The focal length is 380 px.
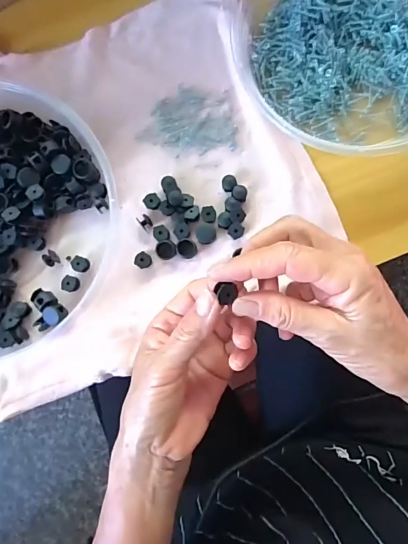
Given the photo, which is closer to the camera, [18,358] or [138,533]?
[138,533]

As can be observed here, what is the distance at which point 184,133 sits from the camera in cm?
34.4

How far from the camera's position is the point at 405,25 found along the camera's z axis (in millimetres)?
317

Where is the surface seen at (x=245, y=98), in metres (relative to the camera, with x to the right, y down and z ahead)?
(0.038, -0.155, 0.342)

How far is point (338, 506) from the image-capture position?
0.293 meters

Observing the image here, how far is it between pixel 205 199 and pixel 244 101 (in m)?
0.095

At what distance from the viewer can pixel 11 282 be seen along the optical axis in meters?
0.352

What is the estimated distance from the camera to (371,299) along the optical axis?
21.0 cm

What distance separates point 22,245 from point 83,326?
87 mm

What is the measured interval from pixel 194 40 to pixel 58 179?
174 mm

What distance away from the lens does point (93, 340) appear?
1.087 feet

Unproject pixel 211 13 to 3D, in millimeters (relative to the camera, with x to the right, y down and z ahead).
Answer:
(8, -236, 352)

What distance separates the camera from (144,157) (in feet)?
1.145

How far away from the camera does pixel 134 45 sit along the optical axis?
35.9cm

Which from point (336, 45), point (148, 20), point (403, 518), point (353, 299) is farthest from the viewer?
point (148, 20)

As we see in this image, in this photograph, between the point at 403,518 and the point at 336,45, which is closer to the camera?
the point at 403,518

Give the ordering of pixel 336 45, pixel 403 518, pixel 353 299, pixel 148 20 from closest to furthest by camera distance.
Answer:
pixel 353 299, pixel 403 518, pixel 336 45, pixel 148 20

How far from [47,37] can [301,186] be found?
0.298 metres

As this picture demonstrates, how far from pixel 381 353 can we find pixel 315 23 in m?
0.283

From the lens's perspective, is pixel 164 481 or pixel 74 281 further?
pixel 74 281

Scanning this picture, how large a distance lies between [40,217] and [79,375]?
0.139 m

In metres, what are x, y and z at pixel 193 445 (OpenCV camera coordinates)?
(-0.006, 0.117, 0.260)

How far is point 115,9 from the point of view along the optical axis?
40.5 centimetres
